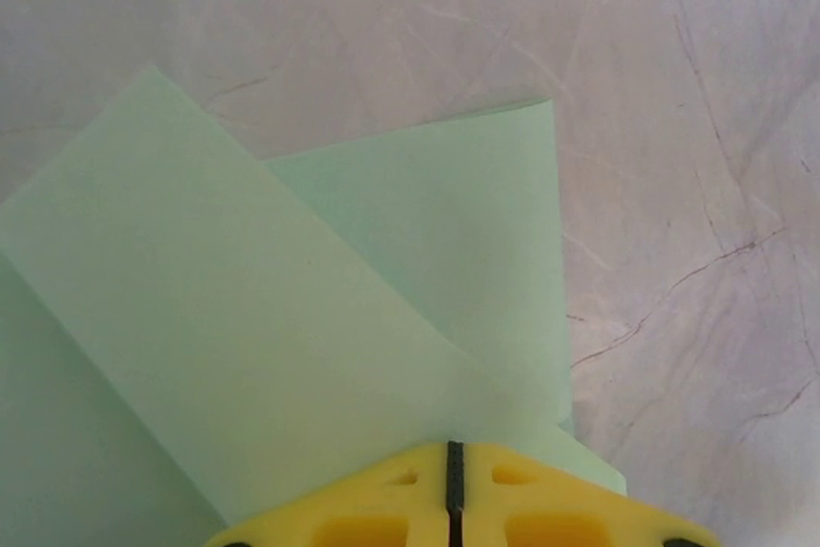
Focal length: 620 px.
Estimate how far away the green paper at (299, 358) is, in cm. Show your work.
Real span ≈ 3.3 cm
Endpoints: (197, 488), (371, 268)
Span in pixels = √((371 - 197)² + (488 - 268)²) = 280 px
Depth = focal length · real span / span in pixels = 620 · 3.3 / 280 = 7.3 cm
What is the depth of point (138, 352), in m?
0.064
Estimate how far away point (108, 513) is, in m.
0.068
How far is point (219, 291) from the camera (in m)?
0.066
